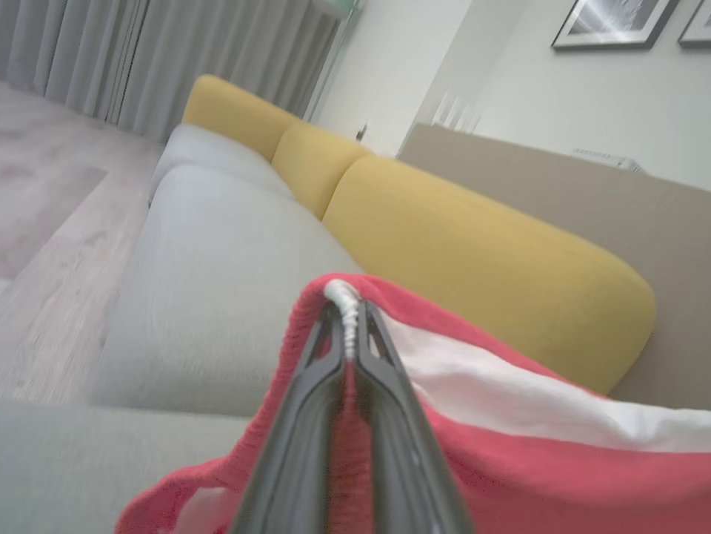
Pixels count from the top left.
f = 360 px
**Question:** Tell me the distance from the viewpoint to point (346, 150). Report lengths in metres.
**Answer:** Approximately 1.631 metres.

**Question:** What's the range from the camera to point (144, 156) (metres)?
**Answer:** Approximately 2.409 metres.

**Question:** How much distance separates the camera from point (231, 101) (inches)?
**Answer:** Approximately 93.9 inches.

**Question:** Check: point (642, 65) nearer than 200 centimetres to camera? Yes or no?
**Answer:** Yes.

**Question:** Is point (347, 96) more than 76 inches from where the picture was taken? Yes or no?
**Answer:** Yes.

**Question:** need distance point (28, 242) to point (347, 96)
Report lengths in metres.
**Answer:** Approximately 2.163 metres.

